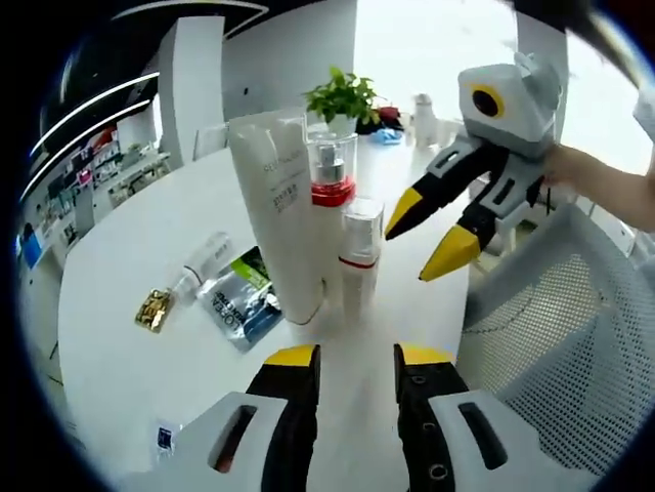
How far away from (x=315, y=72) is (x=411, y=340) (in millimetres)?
2692

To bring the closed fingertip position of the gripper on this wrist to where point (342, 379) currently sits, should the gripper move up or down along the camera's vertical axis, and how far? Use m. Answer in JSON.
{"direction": "down", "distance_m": 0.059}

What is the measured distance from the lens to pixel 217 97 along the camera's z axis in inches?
69.95

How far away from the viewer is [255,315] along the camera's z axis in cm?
20.7

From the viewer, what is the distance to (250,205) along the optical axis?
0.096 m

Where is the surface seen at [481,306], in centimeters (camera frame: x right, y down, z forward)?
(15.7, 6.5, 21.8)

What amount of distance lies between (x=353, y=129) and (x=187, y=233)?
36.13 inches

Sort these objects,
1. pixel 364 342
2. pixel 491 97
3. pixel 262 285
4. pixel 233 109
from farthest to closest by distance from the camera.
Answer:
pixel 233 109 → pixel 262 285 → pixel 364 342 → pixel 491 97

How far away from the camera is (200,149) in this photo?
0.846m

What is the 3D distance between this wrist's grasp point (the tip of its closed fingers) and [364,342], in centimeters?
7.9

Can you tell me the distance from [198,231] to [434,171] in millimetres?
391

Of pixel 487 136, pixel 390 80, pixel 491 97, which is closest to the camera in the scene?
pixel 491 97

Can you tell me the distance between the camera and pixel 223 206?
40.2 cm

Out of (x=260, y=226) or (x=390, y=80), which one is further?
(x=390, y=80)

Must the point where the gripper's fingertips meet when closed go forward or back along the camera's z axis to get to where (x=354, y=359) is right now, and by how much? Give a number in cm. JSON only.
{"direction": "forward", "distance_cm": 5.5}

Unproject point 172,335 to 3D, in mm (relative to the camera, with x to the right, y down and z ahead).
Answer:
(-204, 96, 174)

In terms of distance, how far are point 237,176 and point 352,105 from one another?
952mm

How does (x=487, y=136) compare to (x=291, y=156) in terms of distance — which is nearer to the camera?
(x=291, y=156)

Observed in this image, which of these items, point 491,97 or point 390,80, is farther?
point 390,80

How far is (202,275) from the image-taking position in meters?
0.233

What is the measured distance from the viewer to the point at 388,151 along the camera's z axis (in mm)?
764

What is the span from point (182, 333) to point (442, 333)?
0.286 m

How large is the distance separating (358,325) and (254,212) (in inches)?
6.05

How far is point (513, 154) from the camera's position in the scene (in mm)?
121

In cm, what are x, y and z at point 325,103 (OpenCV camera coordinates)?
(-10.8, -68.7, 82.6)

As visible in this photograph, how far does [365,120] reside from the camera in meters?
0.907

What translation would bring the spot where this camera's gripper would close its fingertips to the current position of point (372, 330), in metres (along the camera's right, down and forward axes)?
(0.025, 0.027, 0.079)
